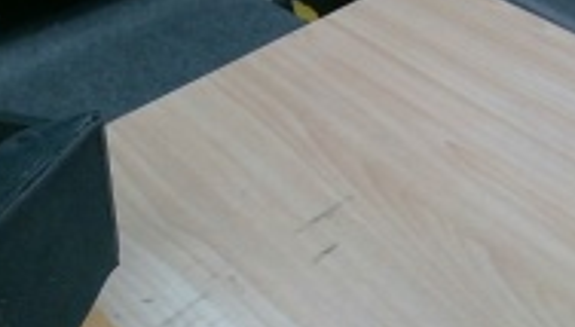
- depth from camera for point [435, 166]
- 0.409 m
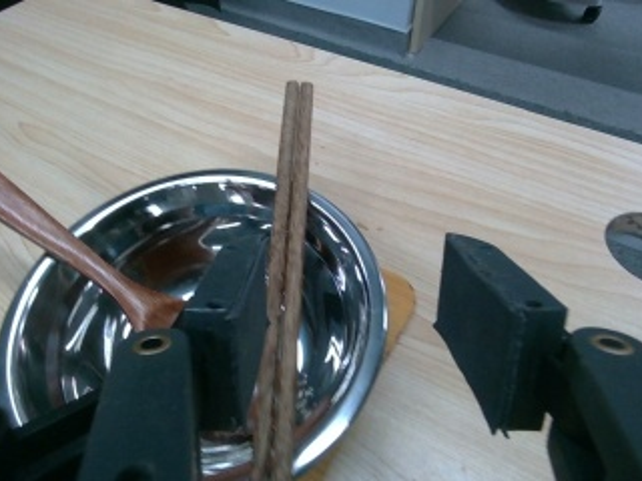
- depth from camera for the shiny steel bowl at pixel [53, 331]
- 0.159 m
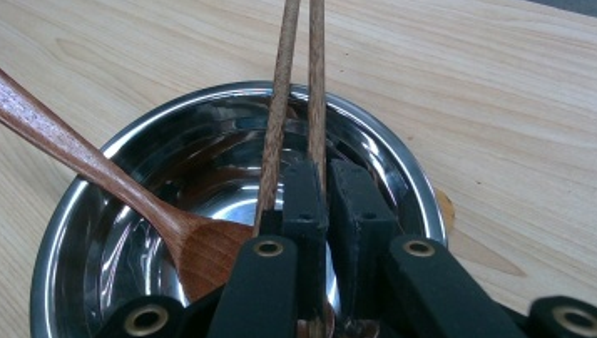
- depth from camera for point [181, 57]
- 0.243 m
